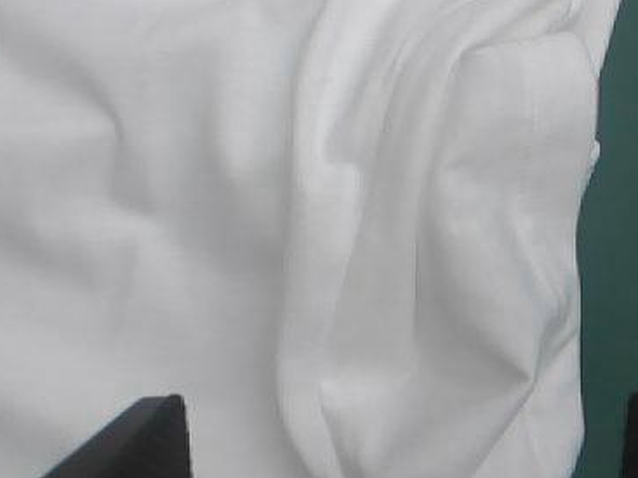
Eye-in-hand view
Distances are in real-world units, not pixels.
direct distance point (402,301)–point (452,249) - 2.9 centimeters
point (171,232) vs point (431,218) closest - point (431,218)
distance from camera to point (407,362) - 27.1 centimeters
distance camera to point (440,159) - 23.8 centimeters
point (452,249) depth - 24.4 centimeters
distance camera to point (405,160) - 24.3 centimeters
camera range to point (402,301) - 26.5 centimeters
